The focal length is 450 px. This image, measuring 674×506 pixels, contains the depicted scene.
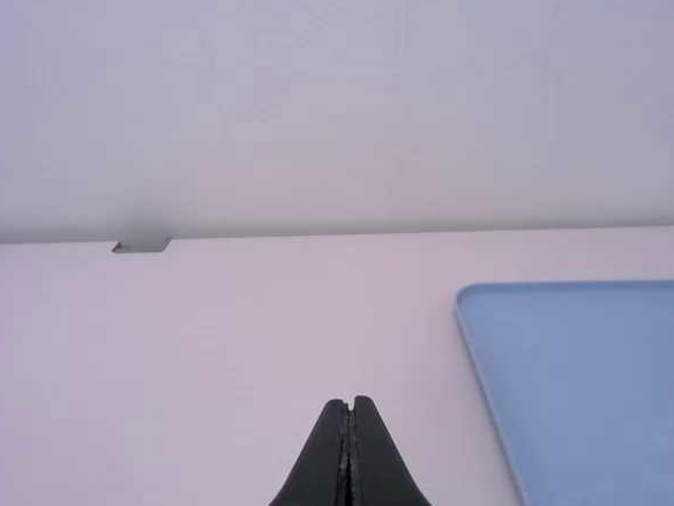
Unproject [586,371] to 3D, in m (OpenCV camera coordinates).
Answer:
(0.199, 0.094, 0.353)

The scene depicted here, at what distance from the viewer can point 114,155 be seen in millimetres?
550

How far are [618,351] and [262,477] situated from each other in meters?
0.301

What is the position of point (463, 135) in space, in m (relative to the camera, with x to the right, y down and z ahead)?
(0.150, -0.139, 0.536)

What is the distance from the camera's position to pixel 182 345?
1.316 ft

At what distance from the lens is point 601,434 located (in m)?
0.302

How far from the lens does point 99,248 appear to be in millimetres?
561

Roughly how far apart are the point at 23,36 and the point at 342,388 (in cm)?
49.6

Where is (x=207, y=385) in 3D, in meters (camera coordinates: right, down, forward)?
(-0.103, 0.105, 0.361)

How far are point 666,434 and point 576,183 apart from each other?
13.70 inches

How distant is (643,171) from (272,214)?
0.472 metres

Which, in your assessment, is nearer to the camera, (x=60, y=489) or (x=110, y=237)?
(x=60, y=489)

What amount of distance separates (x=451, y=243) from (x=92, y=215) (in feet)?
1.499

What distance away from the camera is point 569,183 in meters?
0.564

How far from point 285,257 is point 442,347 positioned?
0.220m

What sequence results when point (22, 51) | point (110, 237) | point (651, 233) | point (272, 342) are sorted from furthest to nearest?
point (110, 237), point (651, 233), point (22, 51), point (272, 342)

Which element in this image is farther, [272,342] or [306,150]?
[306,150]

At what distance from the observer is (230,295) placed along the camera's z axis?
465 mm

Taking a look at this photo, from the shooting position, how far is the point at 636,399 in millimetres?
327

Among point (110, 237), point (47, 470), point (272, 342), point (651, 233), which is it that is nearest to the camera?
point (47, 470)

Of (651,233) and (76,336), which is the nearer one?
(76,336)

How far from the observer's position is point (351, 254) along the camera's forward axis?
52.5 centimetres

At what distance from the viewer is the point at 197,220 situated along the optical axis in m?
0.591
